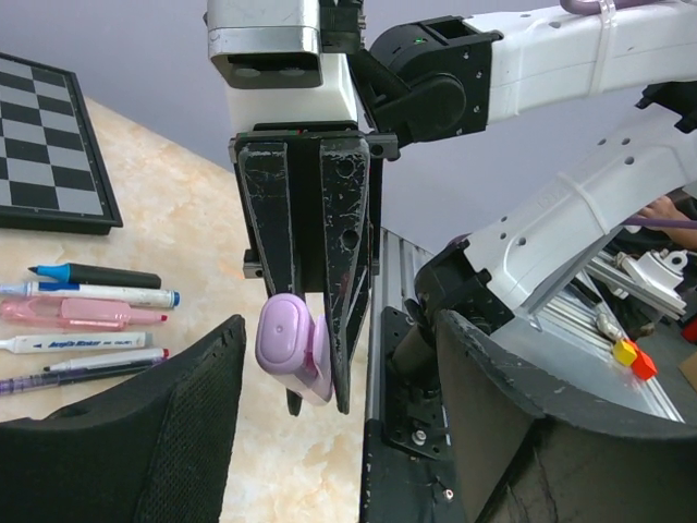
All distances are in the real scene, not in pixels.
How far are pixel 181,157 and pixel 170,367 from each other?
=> Best guess: 58.7 cm.
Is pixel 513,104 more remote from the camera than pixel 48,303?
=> no
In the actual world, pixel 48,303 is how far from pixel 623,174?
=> roughly 45.3 cm
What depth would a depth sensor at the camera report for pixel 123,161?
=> Its depth is about 55.6 cm.
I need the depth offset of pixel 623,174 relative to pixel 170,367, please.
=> By about 27.1 cm.
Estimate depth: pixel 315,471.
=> The depth is 36.8 cm.
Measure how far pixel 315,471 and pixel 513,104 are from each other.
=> It comes to 30.4 cm.
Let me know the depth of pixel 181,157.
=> Estimated at 63.0 cm.
